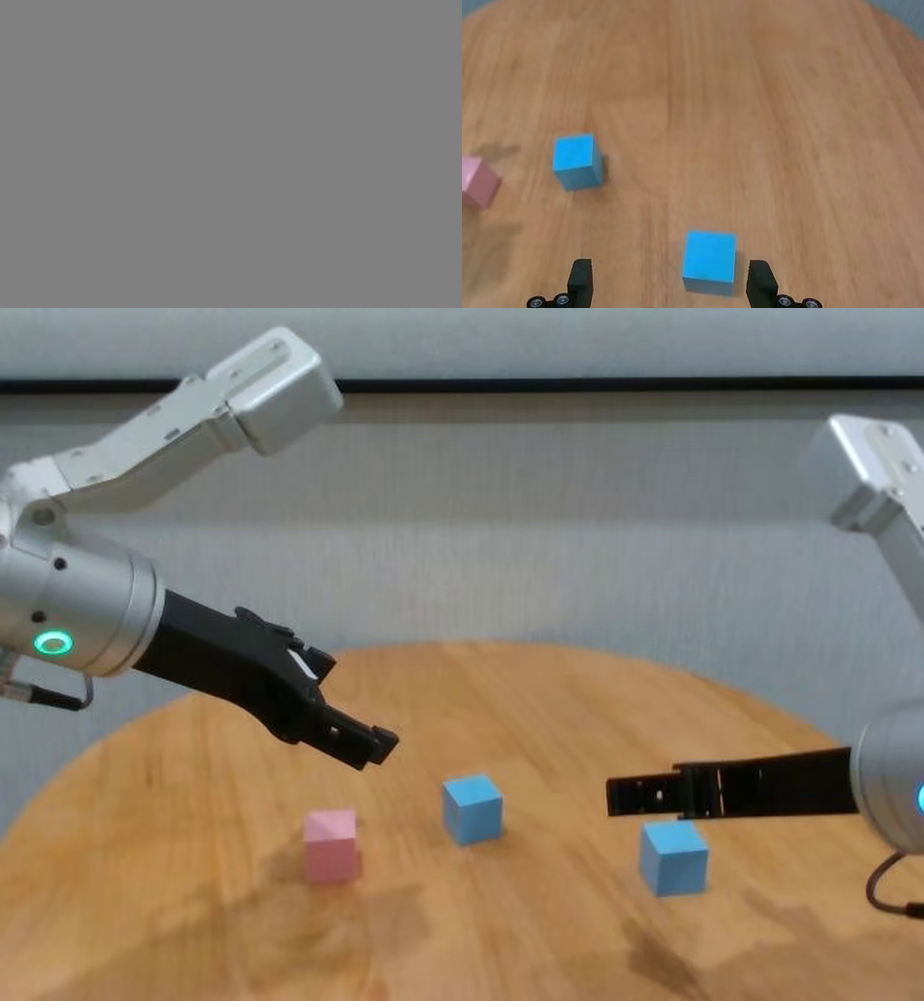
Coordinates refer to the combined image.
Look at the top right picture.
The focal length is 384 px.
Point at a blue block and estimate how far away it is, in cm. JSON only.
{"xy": [710, 261], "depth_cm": 22.4}
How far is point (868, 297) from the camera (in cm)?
22.6
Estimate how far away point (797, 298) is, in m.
0.23
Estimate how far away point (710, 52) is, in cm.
36.7
